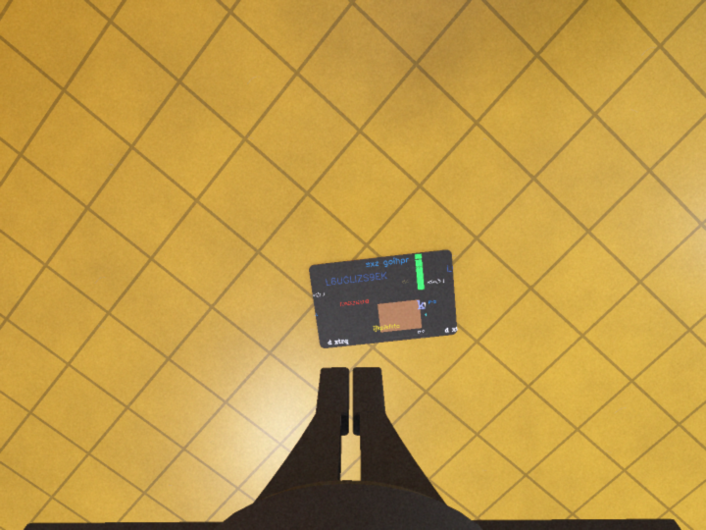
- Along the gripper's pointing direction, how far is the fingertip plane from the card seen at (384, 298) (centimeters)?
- 11.2 centimeters ahead.
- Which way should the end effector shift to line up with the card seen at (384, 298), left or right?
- Going by the photo, right.
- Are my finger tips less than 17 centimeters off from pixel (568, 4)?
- No.
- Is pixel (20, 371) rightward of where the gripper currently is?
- No.
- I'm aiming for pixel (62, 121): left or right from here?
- From what I can see, left.
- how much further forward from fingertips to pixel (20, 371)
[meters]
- That'd be 0.105 meters.
